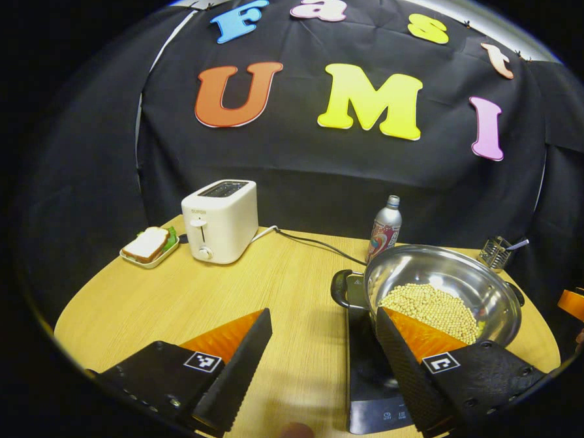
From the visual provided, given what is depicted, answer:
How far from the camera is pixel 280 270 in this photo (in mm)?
436

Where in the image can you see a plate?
(149, 265)

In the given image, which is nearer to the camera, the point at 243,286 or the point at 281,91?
the point at 243,286

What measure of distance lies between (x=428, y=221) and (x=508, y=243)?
0.34 metres

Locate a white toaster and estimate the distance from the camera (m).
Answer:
[218,220], 0.391 m

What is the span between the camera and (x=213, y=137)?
660 mm

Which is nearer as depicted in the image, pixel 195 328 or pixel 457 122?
pixel 195 328

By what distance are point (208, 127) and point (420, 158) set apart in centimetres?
76.9

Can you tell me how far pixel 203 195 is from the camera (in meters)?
0.43

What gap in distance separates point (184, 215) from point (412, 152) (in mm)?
717

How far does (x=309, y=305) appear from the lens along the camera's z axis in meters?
0.34

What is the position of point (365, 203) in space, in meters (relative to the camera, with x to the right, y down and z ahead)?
(0.253, -0.061, 0.694)

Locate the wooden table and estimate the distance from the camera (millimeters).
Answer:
(175, 306), 307 millimeters

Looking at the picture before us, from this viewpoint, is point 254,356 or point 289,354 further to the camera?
point 289,354

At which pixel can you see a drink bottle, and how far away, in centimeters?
[385,229], 42.2 centimeters

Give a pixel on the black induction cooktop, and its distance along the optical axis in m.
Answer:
[371, 378], 0.164 m

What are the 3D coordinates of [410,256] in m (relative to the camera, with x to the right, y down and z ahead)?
(0.196, 0.073, 0.304)

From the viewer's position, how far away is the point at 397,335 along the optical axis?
0.09 m

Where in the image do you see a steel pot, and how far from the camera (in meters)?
(444,288), 0.279 meters

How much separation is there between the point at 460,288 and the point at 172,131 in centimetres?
101.5

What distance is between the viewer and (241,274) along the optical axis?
41.4 centimetres

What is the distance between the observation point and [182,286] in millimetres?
358

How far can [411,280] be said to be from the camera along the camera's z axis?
30.0 centimetres
